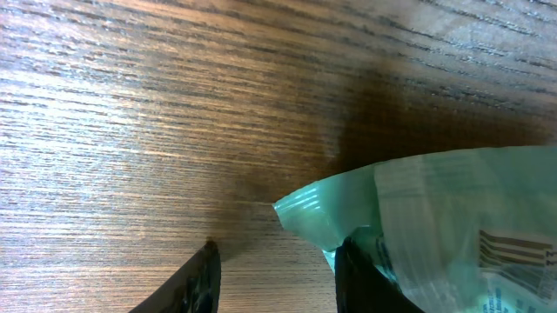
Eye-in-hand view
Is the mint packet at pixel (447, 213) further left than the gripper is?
no

